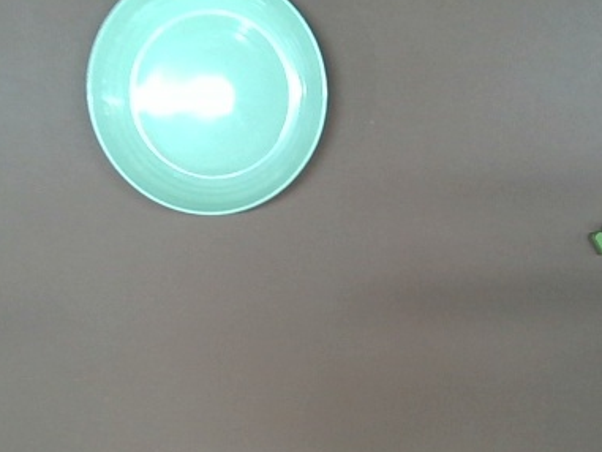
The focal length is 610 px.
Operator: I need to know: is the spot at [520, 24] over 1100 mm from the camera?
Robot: nope
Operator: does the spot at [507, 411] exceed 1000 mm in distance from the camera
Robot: nope
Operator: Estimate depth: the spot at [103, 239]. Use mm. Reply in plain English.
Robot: Roughly 562 mm from the viewpoint.
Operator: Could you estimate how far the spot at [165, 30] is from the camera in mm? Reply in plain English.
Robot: Its depth is about 530 mm.
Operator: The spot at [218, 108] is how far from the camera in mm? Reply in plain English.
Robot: 540 mm or so.
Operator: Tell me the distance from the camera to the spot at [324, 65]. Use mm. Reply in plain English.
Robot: 536 mm, roughly.
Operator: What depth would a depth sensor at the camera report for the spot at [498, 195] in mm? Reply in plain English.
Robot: The camera is 550 mm from the spot at [498, 195].
